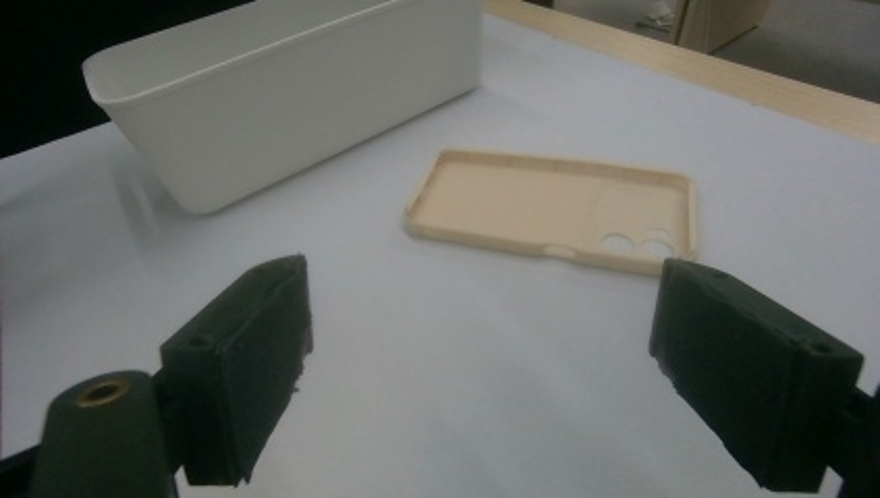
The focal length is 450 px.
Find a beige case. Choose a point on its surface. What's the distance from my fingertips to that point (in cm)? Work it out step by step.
Where the fingertips would meet: pixel (474, 275), depth ≈ 11.2 cm
Beige case: pixel (590, 212), depth ≈ 27.7 cm
Ahead = object depth − fingertip depth = 27.7 − 11.2 = 16.5 cm
Right of the fingertips ≈ 8.4 cm
Down from the fingertips ≈ -2.9 cm
Straight-line distance = √(ahead² + right² + down²) = √(16.5² + 8.4² + (-2.9)²) = 18.7 cm
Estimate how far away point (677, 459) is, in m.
0.18
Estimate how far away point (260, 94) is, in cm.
28.5
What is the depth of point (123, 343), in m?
0.25
